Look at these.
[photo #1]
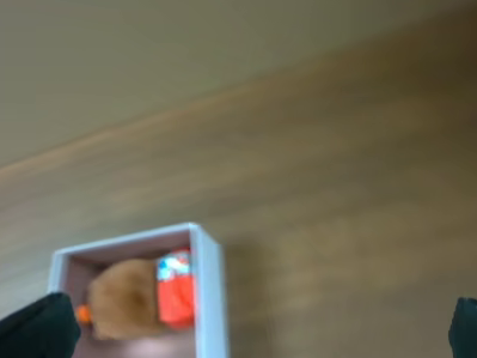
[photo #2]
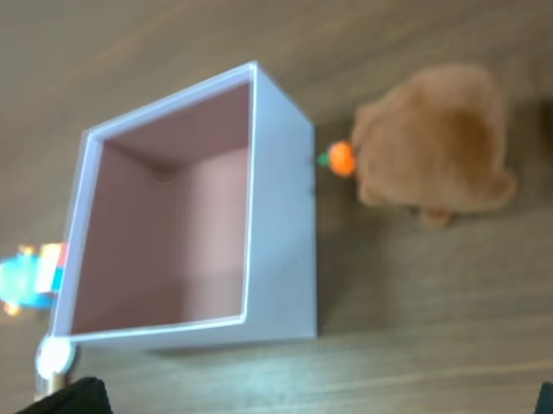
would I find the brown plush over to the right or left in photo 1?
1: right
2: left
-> 2: left
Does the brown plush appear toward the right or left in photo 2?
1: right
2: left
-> 1: right
